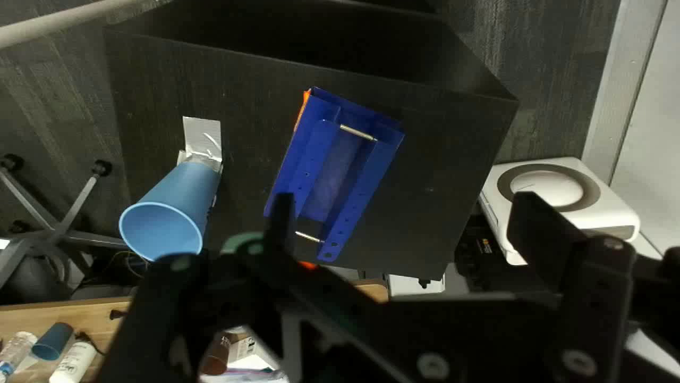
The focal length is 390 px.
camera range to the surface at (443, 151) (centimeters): 58.0
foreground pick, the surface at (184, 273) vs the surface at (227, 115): surface at (184, 273)
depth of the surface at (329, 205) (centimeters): 59.6
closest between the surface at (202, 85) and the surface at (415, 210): surface at (202, 85)
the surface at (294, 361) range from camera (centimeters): 10.0
